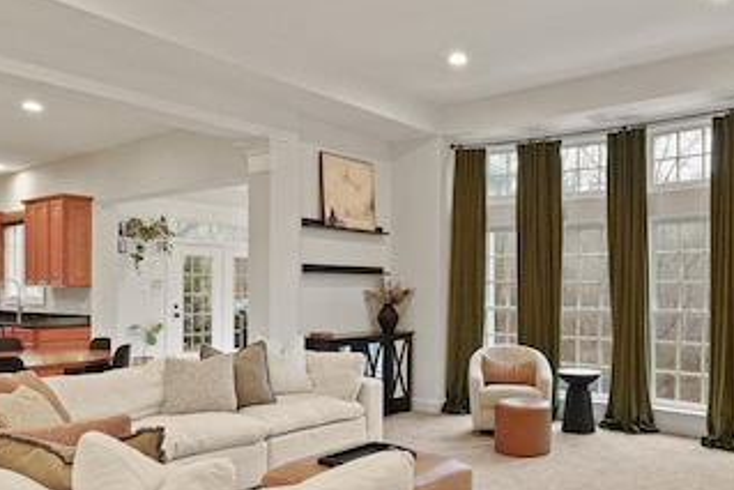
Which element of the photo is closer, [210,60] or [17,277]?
[210,60]

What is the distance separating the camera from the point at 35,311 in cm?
905

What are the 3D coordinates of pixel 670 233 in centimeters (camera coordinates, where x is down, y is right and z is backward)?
(-10, 268, -546)

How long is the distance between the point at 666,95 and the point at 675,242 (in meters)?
1.28

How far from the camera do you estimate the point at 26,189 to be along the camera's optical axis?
9353 millimetres

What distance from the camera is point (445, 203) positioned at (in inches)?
261

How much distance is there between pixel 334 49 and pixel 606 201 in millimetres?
2714

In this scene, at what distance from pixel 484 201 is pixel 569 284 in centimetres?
117

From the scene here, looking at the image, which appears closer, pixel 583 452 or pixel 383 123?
pixel 583 452

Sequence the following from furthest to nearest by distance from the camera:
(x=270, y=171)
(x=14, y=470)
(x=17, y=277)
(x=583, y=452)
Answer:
(x=17, y=277) > (x=270, y=171) > (x=583, y=452) > (x=14, y=470)

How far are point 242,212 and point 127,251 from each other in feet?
6.87

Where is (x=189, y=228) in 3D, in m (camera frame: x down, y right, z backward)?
(-0.18, -2.39, -9.51)

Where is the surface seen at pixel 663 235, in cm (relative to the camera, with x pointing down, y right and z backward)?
(-8, 263, -550)

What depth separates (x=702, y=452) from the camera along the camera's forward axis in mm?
4672

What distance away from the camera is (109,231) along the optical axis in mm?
8228

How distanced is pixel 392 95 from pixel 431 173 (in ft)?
3.17

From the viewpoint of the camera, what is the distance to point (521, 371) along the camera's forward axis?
566cm

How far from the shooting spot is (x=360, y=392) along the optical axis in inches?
198

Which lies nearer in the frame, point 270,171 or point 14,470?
point 14,470

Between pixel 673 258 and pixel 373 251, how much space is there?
9.64ft

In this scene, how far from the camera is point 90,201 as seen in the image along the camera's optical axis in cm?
817

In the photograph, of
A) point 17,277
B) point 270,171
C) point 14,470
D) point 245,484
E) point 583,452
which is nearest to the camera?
point 14,470

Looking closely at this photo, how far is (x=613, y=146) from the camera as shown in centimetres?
567
